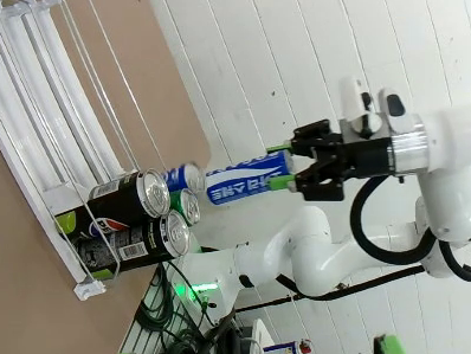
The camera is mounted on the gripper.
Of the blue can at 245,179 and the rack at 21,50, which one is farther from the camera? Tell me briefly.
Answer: Looks like the blue can.
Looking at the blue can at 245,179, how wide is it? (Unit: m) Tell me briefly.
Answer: 0.048 m or so.
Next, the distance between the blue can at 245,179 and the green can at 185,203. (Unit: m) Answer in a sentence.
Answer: It comes to 0.107 m.
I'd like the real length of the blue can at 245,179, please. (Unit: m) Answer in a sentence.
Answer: I'd put the blue can at 245,179 at 0.129 m.
